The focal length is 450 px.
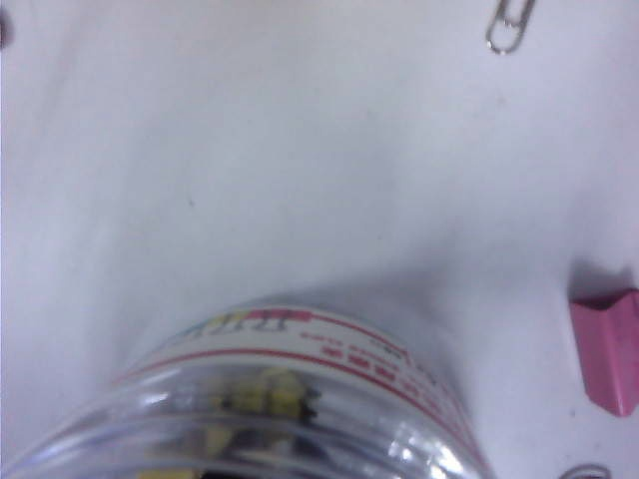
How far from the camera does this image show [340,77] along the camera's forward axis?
109mm

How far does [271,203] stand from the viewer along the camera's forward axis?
0.372 ft

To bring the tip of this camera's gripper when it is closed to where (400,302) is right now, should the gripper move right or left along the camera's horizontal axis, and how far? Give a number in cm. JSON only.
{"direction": "right", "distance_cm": 2.8}

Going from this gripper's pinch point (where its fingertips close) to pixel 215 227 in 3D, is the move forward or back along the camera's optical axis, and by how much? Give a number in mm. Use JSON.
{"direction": "forward", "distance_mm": 19}

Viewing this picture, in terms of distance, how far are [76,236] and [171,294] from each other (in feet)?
0.09

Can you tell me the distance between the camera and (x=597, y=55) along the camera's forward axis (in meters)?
0.10

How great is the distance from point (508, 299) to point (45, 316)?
119 millimetres

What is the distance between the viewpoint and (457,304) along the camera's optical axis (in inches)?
4.44

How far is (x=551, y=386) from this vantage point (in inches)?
4.47

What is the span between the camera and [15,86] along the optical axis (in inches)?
4.51

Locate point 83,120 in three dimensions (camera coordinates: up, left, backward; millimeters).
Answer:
(30, 61, -114)

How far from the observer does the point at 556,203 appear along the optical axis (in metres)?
0.11

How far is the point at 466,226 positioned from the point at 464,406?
46 millimetres

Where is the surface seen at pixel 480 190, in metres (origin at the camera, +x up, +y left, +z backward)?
(0.012, -0.038, -0.110)

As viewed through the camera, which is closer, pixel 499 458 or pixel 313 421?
pixel 313 421

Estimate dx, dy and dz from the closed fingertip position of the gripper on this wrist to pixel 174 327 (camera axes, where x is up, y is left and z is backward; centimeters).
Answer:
(1.4, 3.0, -2.2)

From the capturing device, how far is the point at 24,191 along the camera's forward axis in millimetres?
117

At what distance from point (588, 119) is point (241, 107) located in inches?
3.24

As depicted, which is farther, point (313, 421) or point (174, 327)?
point (174, 327)

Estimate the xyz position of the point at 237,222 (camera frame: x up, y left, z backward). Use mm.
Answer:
(4, 22, -114)

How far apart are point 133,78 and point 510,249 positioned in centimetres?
10.2

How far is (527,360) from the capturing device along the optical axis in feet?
0.37

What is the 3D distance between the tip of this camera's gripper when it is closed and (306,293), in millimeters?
30

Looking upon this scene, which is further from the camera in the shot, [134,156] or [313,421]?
[134,156]
